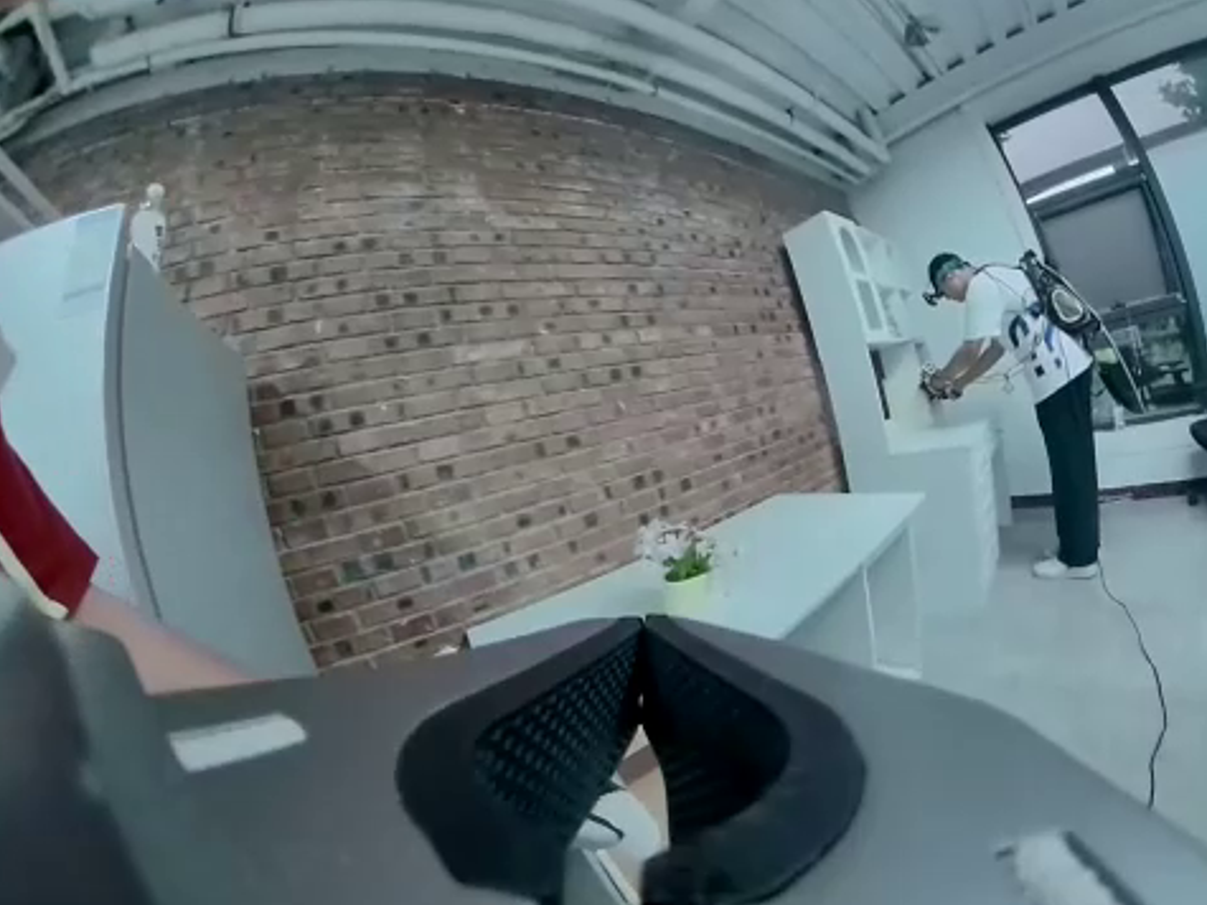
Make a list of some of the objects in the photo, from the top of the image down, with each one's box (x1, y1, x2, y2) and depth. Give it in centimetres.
- tall white cabinet: [785, 211, 1009, 615], 156.1 cm
- white shelf cabinet: [811, 214, 910, 346], 165.6 cm
- potted white flower: [638, 521, 717, 618], 72.0 cm

